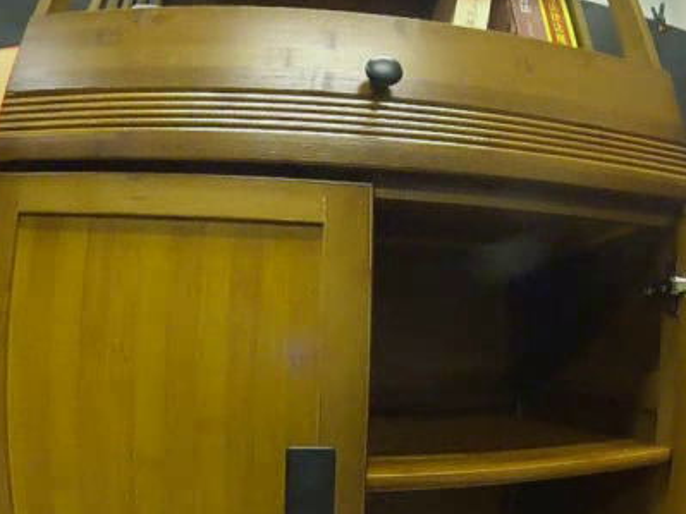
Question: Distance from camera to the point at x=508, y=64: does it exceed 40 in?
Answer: no

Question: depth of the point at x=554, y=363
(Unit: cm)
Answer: around 61 cm

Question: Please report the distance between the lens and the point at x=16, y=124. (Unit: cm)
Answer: around 34 cm

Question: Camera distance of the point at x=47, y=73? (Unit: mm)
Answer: around 354 mm

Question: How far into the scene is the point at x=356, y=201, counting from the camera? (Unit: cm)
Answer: around 37 cm

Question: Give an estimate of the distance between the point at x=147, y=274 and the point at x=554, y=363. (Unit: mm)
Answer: around 483 mm

